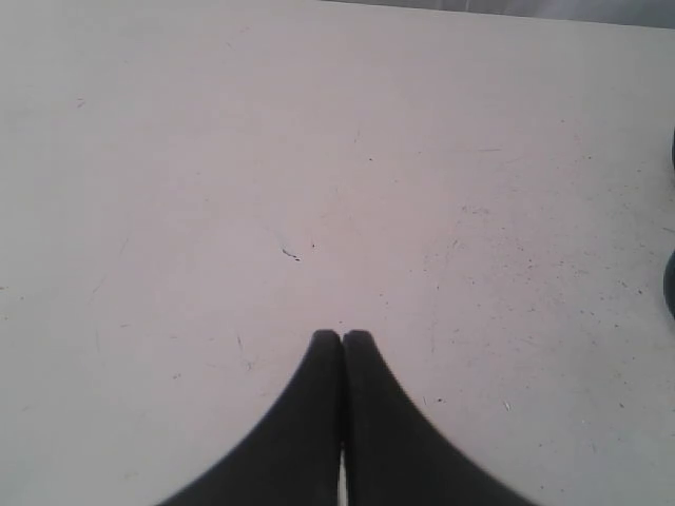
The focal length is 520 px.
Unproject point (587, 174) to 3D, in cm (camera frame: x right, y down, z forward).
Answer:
(19.4, -4.2, 40.2)

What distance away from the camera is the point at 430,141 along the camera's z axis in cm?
42.3

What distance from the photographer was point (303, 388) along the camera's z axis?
3.60 inches

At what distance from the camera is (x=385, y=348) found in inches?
10.58

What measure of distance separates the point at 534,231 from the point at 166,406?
0.249 metres

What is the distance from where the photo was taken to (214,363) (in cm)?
25.6

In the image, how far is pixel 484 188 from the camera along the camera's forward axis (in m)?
0.380

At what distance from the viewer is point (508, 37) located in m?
0.610

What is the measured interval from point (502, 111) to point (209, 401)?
1.189 ft

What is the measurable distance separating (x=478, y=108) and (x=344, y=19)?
22.9 centimetres

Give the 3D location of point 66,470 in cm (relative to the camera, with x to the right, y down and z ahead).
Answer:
(-11.1, 10.0, 21.7)

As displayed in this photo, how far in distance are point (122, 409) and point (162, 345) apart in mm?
35

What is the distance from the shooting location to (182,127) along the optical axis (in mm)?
414

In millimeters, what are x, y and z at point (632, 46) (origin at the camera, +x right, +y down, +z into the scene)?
(349, -215, 617)

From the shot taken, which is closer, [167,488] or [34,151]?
[167,488]

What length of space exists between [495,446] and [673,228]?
0.743 ft

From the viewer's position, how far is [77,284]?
11.29 inches

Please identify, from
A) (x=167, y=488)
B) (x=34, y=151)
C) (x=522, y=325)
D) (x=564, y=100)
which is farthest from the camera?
(x=564, y=100)

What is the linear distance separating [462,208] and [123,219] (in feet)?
0.732

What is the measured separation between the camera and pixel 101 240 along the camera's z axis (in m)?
0.313

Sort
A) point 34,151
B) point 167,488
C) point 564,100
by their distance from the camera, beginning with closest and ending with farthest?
point 167,488
point 34,151
point 564,100

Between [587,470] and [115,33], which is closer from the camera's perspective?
[587,470]
